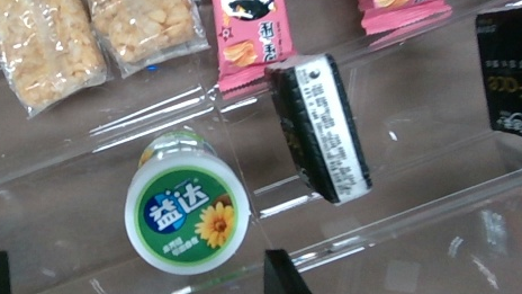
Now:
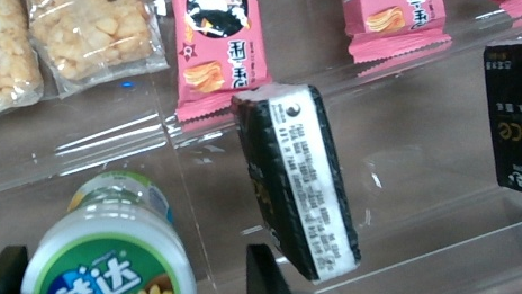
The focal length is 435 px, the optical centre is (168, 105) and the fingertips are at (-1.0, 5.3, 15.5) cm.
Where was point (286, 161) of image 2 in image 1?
[310, 113]
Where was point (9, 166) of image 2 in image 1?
[81, 136]
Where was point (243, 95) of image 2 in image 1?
[274, 65]
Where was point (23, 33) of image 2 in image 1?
[87, 26]
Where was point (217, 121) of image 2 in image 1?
[252, 89]
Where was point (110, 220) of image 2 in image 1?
[185, 157]
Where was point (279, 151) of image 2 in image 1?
[304, 105]
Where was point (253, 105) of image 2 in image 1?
[283, 72]
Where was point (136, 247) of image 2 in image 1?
[204, 175]
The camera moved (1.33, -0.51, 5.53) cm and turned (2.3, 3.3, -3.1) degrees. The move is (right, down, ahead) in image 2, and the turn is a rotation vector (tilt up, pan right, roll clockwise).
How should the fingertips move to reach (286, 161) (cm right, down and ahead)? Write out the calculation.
In image 1: (310, 113)
Lens distortion: small
Without the rotation = (310, 113) rotated by (-2.3, -3.3, 3.1) degrees = (282, 137)
Parallax in y = 137 - 161 = -24 px
Pixels from centre = 137 - 105 = 32 px
Depth = (focal length · move down - pixels from centre · move ahead) / parallax = (435 · (-0.51) - 32 · 5.53) / (-24) = (-221.85 - 176.96) / (-24) = -398.81 / (-24) = 16.6 cm
Right of the camera = (x - centre x) · depth / focal length = (286 - 168) · 16.6 / 435 = 4.5 cm
Down from the camera = (y - centre y) · depth / focal length = (161 - 105) · 16.6 / 435 = 2.1 cm
Offset = (right, down, depth) - fingertips = (4.5, 2.1, 16.6) - (-1.0, 5.3, 15.5) = (5.5, -3.2, 1.1) cm
Between the fingers? no
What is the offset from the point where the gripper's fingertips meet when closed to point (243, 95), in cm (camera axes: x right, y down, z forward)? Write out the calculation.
In image 1: (274, 65)
Lens distortion: small
Without the rotation = (274, 65) rotated by (-2.3, -3.3, 3.1) degrees = (249, 88)
Parallax in y = 88 - 95 = -7 px, too small to triangulate
Depth ≈ 19.9 cm
Right of the camera = (x - centre x) · depth / focal length = (243 - 168) · 19.9 / 435 = 3.4 cm
Down from the camera = (y - centre y) · depth / focal length = (95 - 105) · 19.9 / 435 = -0.5 cm
Offset = (right, down, depth) - fingertips = (3.4, -0.5, 19.9) - (-1.0, 5.3, 15.5) = (4.4, -5.8, 4.4) cm
Between the fingers? no
